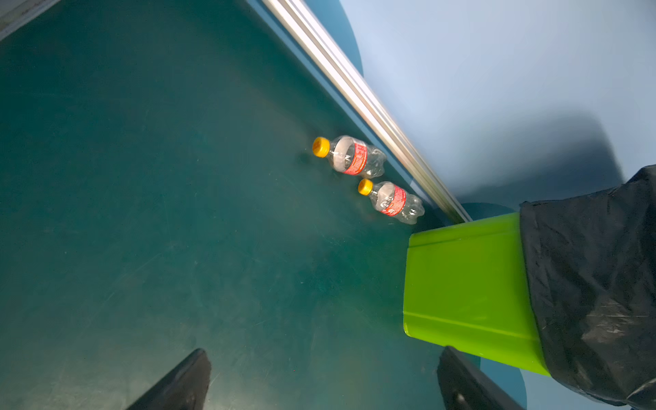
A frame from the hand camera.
> Could you estimate how far the lime-green bin at (461, 284) is from the camera? In cm, please. No need to be exact.
43 cm
> Could you estimate how far point (301, 30) is from the camera? In cm, please. No need to be exact.
35 cm
> Could you estimate how far point (221, 25) is from the camera? In cm, please. No need to be exact.
34 cm
> Could you estimate how far point (477, 350) is from the camera? In cm, please. No need to be exact.
39 cm
